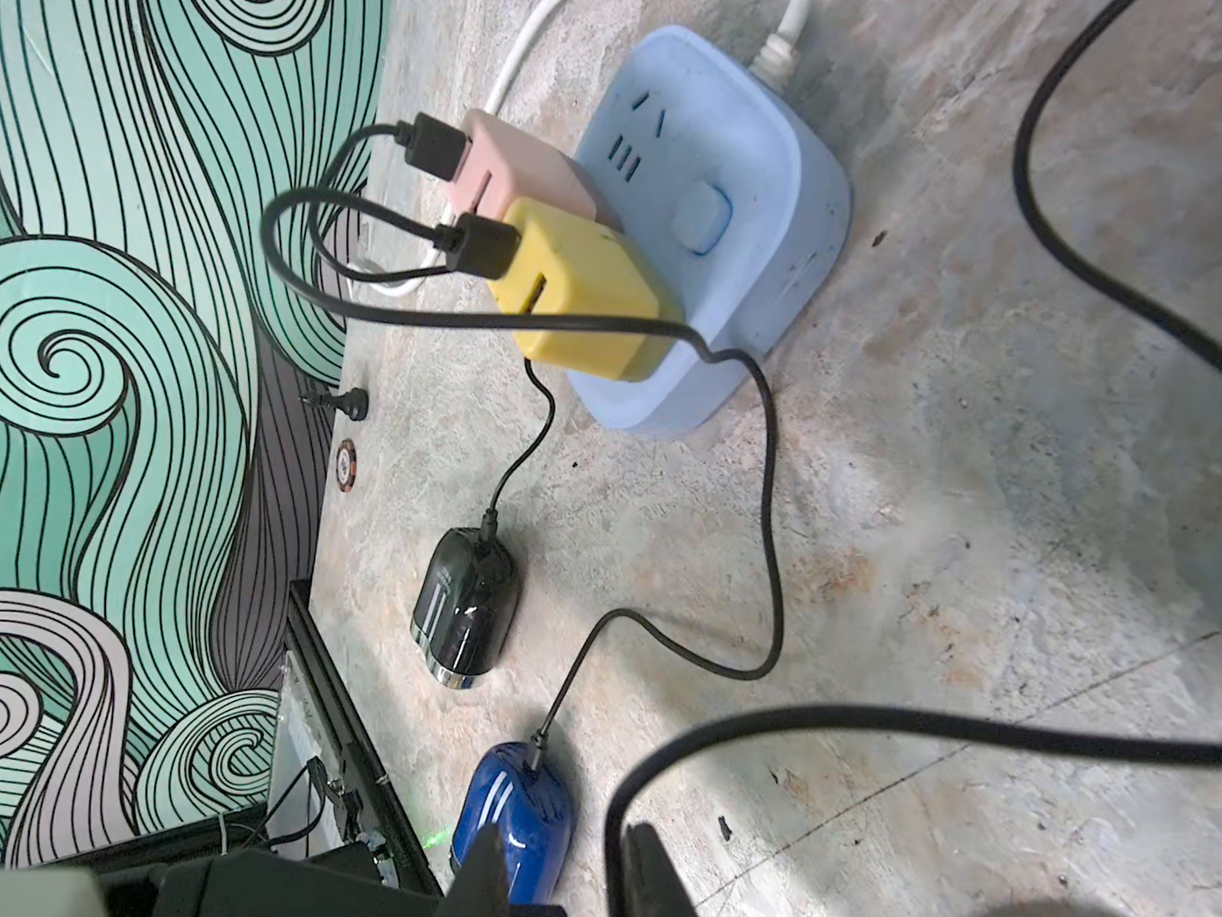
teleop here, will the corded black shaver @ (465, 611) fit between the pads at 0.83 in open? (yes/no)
no

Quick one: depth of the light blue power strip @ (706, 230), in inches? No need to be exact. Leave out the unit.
6

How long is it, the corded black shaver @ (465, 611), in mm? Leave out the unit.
83

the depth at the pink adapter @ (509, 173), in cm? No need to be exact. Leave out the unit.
16

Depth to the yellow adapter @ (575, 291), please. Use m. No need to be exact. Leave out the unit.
0.15

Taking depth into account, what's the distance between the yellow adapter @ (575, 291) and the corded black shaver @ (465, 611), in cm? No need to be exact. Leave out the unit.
16

